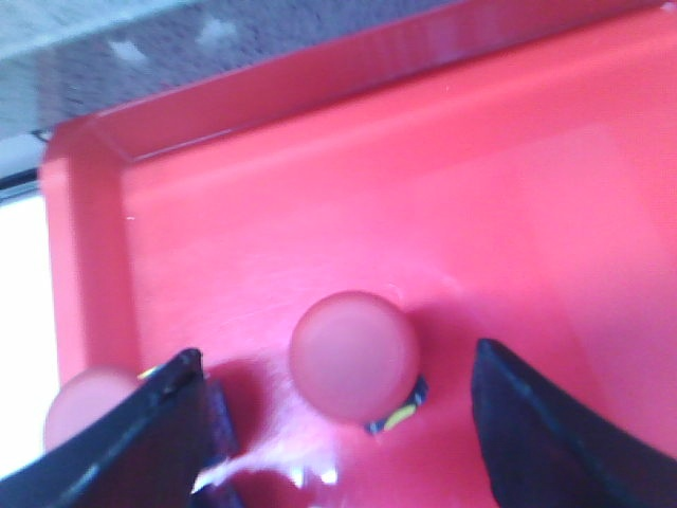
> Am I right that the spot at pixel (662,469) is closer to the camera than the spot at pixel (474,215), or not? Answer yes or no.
yes
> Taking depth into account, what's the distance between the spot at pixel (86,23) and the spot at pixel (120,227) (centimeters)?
10.2 cm
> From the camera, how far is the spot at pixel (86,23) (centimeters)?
17.6 cm
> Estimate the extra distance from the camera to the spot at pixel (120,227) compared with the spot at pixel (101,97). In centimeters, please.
4.3 cm
